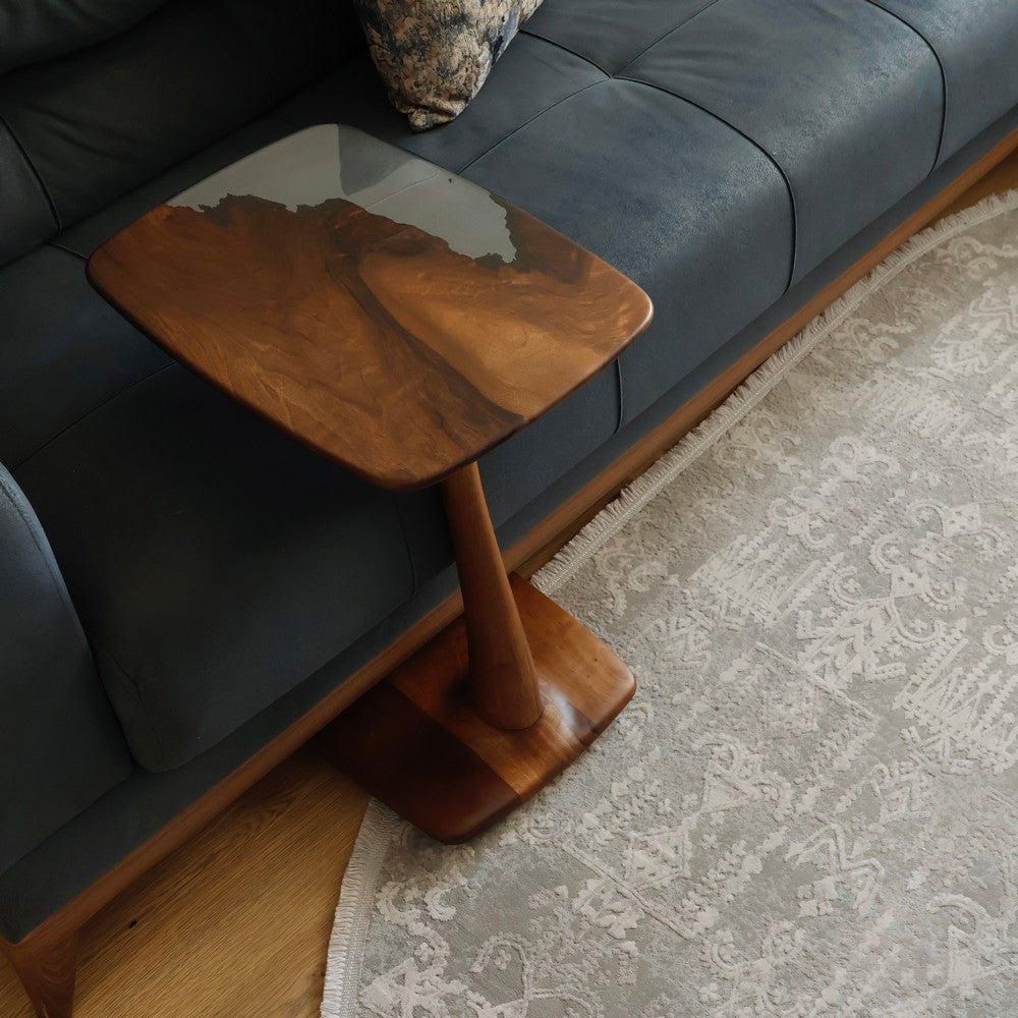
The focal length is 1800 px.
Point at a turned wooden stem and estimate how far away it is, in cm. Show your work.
Position in the image: (489, 611)
Edge pixels: (460, 468), (515, 729)
Apparent span = sqrt((515 - 460)^2 + (729 - 468)^2) = 267 px
True span: about 28.5 cm
Distance = focal length * true span / apparent span = 1800 * 28.5 / 267 = 192.1 cm
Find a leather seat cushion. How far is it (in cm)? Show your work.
Position in the image: (208, 557)
Edge pixels: (86, 416), (312, 673)
Apparent span = sqrt((312 - 86)^2 + (673 - 416)^2) = 342 px
True span: about 33.7 cm
Distance = focal length * true span / apparent span = 1800 * 33.7 / 342 = 177.4 cm
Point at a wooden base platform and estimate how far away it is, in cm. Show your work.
Position in the image: (468, 749)
Edge pixels: (355, 780), (621, 661)
Apparent span = sqrt((621 - 355)^2 + (780 - 661)^2) = 291 px
True span: about 33.1 cm
Distance = focal length * true span / apparent span = 1800 * 33.1 / 291 = 204.7 cm
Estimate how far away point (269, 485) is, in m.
1.80
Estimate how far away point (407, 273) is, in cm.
175.3
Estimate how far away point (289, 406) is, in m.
1.65
